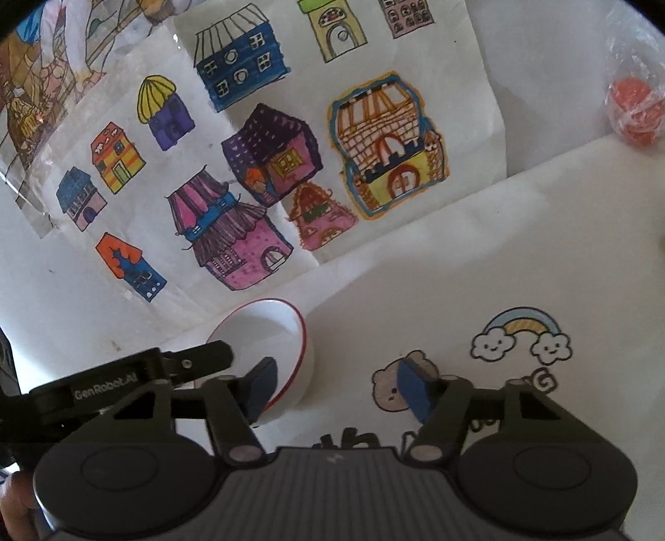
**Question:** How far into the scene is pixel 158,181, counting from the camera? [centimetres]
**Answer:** That's 19.0cm.

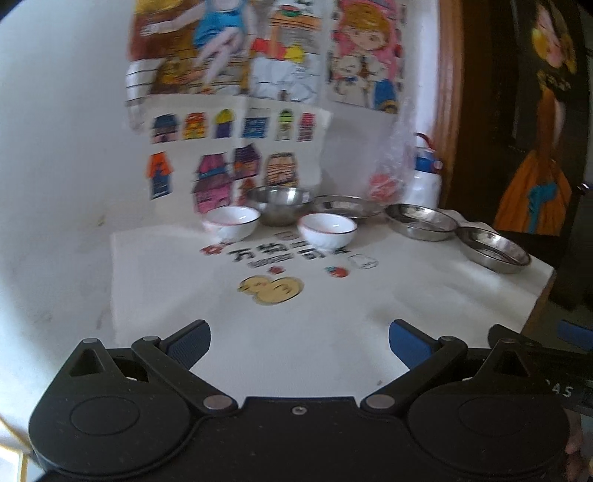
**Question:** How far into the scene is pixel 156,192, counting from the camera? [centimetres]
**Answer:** That's 43.0cm.

